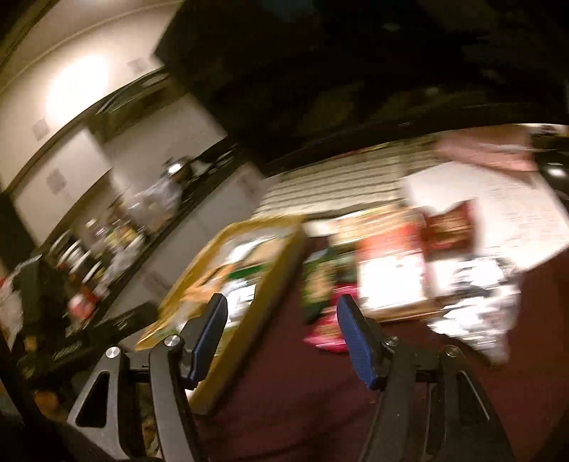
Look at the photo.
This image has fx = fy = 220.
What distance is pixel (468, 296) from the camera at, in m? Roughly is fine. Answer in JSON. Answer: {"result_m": 0.11}
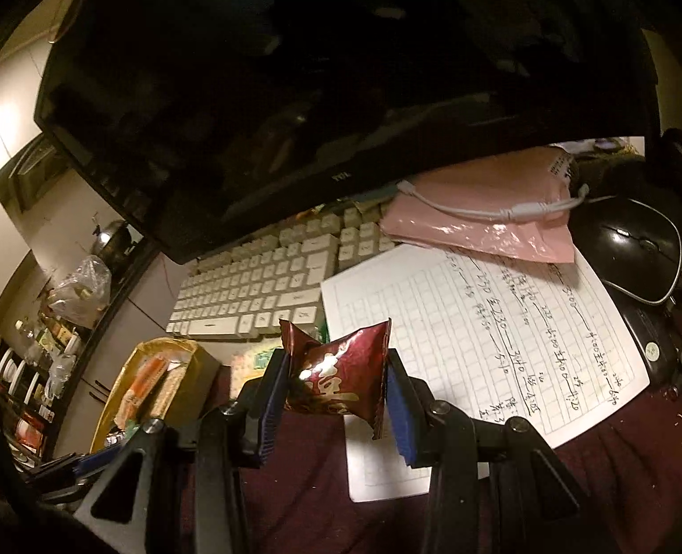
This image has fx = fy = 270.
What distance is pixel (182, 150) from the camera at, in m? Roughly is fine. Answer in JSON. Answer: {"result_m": 0.24}
